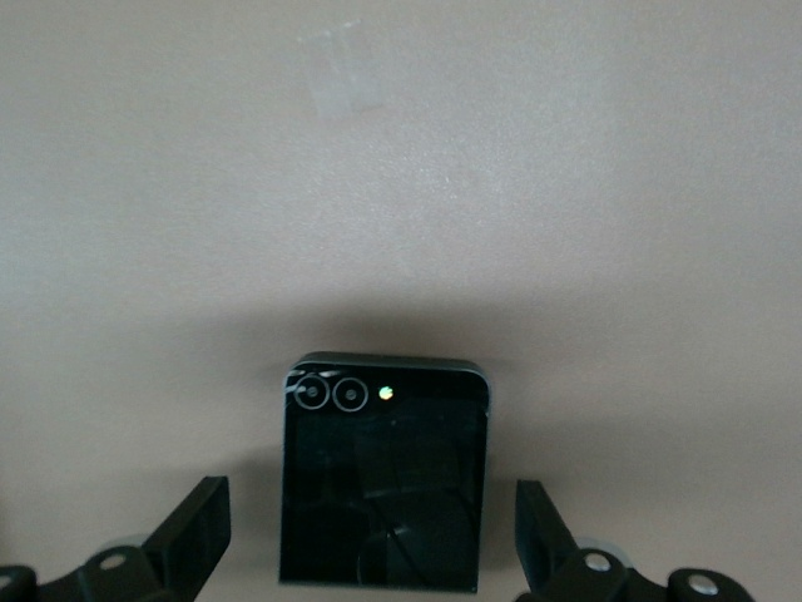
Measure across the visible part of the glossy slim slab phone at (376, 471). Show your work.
Physical size ≈ 6.6 cm
Edges: (284, 466), (484, 477)
Size in the image = √((484 − 284)² + (477 − 466)²) = 200 px
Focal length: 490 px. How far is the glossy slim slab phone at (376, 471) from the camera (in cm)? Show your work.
Distance = focal length × physical size / size in the image = 490 × 6.6 / 200 = 16.2 cm
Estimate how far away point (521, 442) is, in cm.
18.1
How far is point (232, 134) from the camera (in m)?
0.17
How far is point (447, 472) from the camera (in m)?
0.16
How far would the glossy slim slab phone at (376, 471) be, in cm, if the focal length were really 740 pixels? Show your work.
Distance = focal length × physical size / size in the image = 740 × 6.6 / 200 = 24.4 cm
